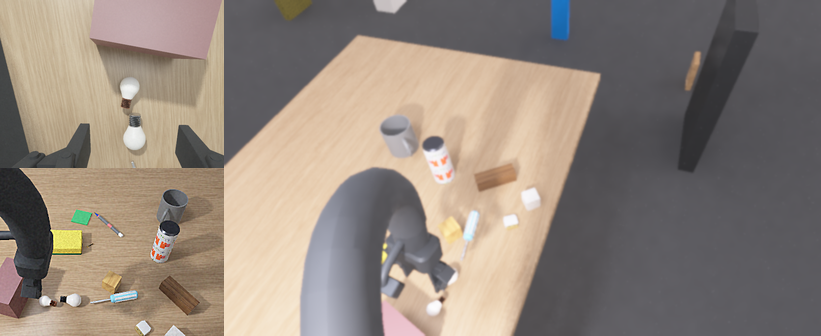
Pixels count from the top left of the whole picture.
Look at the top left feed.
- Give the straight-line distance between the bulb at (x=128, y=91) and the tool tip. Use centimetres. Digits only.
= 12.3
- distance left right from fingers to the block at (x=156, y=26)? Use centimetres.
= 2.4 to the right
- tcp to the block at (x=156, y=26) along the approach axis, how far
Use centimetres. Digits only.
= 7.3
